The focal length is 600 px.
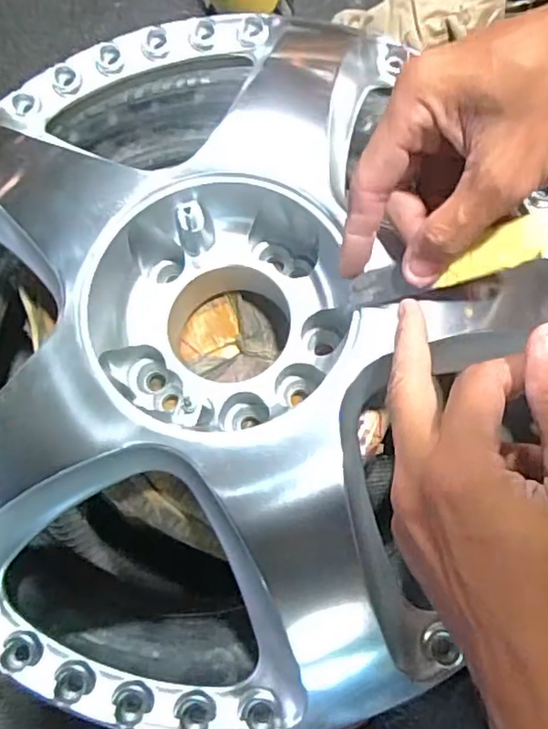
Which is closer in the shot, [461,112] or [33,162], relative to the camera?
[461,112]

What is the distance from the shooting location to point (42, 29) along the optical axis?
72.8cm

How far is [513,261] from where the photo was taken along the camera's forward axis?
0.907 feet

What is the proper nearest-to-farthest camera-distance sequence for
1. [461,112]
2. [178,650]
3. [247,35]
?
[461,112] → [178,650] → [247,35]

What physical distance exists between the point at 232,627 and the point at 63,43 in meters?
0.670

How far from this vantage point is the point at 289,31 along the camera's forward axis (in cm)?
41.4

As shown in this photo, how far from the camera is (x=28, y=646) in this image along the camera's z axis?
1.056ft

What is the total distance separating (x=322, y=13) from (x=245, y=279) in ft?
1.675

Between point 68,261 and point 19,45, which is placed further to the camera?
point 19,45

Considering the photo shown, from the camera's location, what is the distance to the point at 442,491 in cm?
20.5

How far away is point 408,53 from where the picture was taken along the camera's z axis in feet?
1.338

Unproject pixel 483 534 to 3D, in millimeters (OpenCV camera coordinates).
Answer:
(69, 56, 194)

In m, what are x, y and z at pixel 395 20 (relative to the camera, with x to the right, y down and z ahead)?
(0.133, -0.376, 0.671)

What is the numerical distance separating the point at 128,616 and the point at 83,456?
14.8 cm

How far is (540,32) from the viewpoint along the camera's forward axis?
0.226 metres

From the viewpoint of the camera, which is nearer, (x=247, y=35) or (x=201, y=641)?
(x=201, y=641)

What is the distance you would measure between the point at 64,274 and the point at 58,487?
4.49 inches

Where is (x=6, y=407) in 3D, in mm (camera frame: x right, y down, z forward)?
(-136, 23, 310)

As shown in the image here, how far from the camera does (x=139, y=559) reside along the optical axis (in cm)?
52.2

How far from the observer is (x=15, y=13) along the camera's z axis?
0.740 meters

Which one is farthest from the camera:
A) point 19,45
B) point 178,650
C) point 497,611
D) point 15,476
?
point 19,45

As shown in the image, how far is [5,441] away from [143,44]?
286 millimetres

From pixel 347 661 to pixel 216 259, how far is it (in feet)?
0.828
